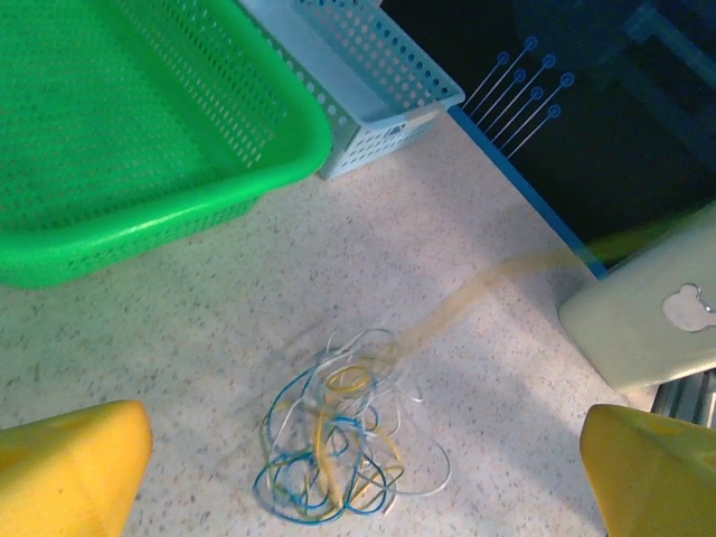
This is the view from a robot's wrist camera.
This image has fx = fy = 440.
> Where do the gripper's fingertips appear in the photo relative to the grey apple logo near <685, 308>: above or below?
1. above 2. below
2
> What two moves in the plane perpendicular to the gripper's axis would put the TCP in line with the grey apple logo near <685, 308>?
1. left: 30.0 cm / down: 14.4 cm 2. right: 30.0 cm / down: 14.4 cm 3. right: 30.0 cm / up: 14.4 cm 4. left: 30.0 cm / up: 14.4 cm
2
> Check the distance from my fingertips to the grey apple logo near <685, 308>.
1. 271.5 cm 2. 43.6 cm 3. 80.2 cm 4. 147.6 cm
2
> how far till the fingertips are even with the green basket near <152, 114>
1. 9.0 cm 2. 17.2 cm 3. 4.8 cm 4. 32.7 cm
4
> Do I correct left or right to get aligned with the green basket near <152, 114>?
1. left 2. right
1
